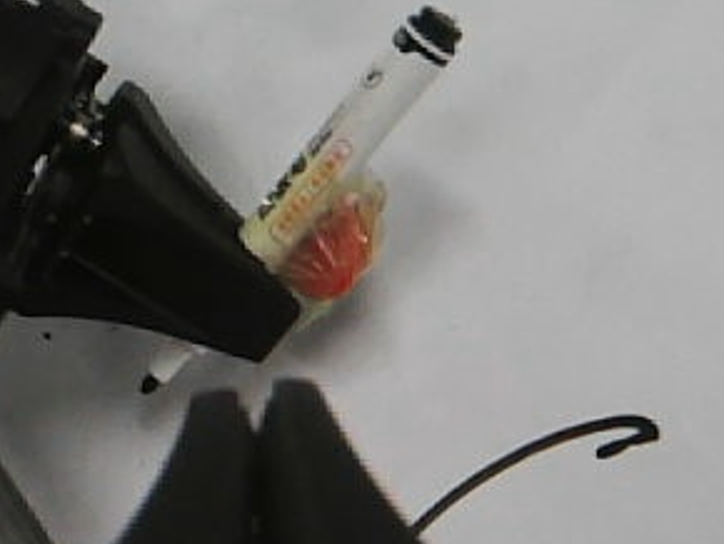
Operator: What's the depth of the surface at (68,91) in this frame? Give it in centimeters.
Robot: 30 centimeters or so.
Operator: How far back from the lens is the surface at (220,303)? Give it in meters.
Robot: It's about 0.33 meters away.
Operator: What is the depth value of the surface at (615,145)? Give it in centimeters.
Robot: The camera is 34 centimeters from the surface at (615,145).
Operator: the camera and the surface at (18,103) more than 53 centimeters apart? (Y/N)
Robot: N.
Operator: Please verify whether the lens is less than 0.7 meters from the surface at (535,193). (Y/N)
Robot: Y.
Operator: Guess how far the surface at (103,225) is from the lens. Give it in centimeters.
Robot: The camera is 30 centimeters from the surface at (103,225).
